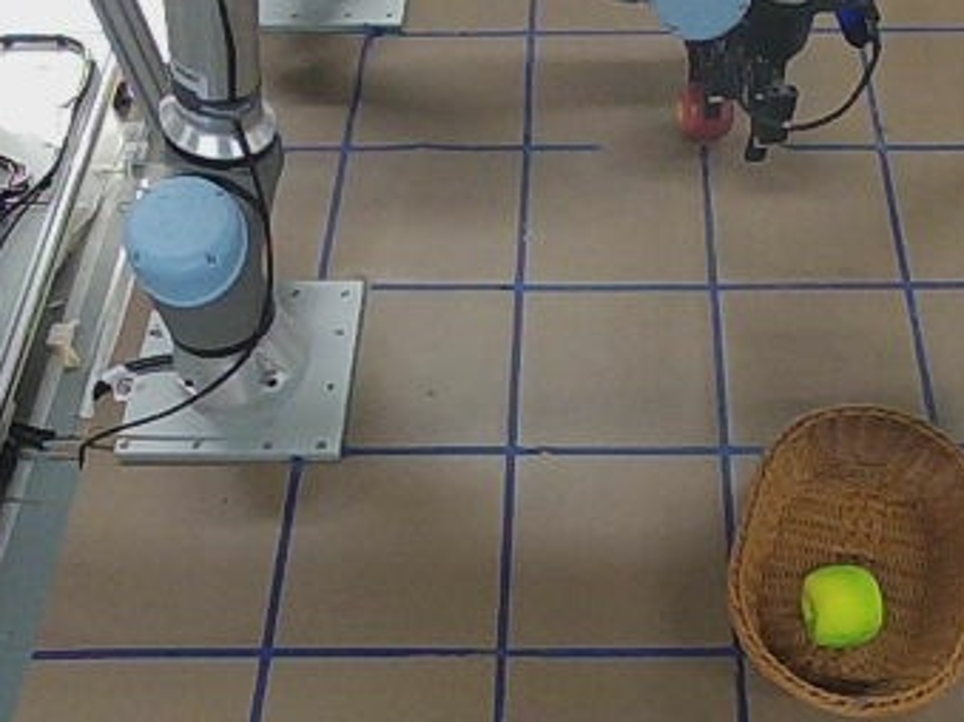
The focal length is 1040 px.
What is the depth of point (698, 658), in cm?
105.9
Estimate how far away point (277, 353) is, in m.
1.166
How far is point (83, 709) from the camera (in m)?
1.035
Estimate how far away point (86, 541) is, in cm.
112.7
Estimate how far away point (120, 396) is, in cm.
121.7
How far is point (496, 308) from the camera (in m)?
1.285
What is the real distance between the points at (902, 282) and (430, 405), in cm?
60.2
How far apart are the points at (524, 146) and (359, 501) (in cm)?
58.5
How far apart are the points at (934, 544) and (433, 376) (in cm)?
59.9
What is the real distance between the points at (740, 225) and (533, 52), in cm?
44.1
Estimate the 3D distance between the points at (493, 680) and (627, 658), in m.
0.137
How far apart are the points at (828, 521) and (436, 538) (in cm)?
42.3
